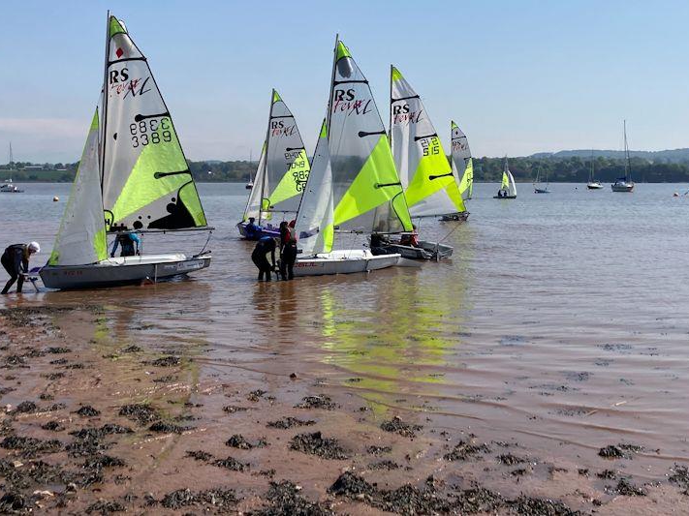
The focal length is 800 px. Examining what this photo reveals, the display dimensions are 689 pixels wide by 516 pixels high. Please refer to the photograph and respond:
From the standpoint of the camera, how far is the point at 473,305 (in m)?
16.8

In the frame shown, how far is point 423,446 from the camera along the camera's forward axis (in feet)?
24.6

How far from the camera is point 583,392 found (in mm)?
9620

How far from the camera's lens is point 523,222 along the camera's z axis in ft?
172

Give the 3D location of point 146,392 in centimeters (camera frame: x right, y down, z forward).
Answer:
(-229, 156, 930)

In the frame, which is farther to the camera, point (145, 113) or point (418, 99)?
point (418, 99)

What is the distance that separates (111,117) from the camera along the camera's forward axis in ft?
60.7

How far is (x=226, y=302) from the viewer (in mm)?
17058

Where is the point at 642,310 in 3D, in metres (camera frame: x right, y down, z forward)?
(6.08, 1.07, 16.11)

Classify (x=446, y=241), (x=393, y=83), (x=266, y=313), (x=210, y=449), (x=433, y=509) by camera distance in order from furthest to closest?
(x=446, y=241) → (x=393, y=83) → (x=266, y=313) → (x=210, y=449) → (x=433, y=509)

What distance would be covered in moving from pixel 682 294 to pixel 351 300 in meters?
7.78

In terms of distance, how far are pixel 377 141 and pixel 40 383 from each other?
46.7 ft

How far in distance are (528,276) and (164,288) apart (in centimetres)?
995

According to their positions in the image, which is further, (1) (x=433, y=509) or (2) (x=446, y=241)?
(2) (x=446, y=241)

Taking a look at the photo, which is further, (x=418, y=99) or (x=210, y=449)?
(x=418, y=99)

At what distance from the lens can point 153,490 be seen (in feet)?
21.0

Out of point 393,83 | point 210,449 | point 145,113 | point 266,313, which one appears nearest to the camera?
point 210,449

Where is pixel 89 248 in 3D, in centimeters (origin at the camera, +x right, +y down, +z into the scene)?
(-563, -21, 1775)

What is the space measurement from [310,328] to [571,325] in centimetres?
467

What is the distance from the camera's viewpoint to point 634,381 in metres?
10.2

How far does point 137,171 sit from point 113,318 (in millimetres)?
5219

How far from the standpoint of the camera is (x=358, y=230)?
75.0 ft

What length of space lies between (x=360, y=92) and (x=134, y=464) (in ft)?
53.4
